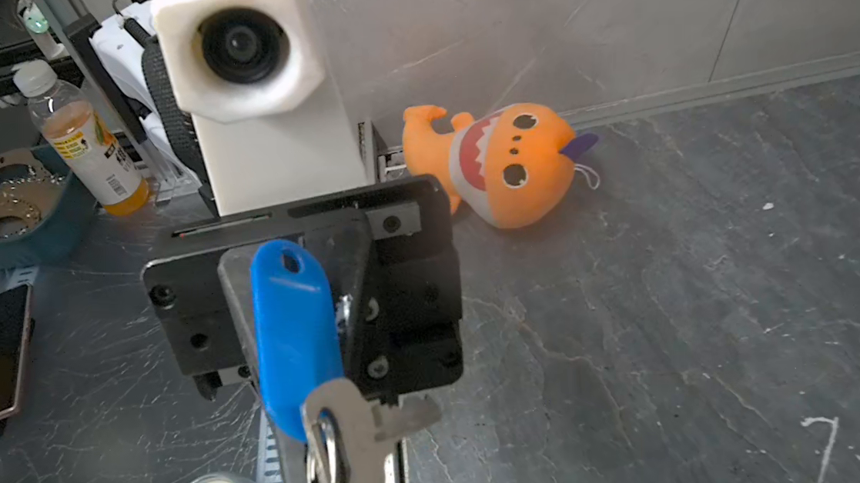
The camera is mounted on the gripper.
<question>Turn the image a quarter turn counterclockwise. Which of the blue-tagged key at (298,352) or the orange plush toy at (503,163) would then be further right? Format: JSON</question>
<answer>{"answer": "the blue-tagged key"}</answer>
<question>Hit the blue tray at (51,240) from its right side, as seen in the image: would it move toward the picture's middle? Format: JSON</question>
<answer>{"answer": "no"}</answer>
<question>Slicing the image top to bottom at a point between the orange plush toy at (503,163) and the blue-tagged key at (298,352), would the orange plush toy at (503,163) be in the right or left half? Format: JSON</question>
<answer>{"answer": "right"}</answer>
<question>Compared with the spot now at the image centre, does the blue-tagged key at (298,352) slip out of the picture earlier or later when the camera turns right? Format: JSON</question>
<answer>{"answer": "earlier"}</answer>
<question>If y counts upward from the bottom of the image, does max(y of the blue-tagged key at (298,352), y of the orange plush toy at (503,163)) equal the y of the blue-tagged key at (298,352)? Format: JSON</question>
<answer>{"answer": "no"}</answer>
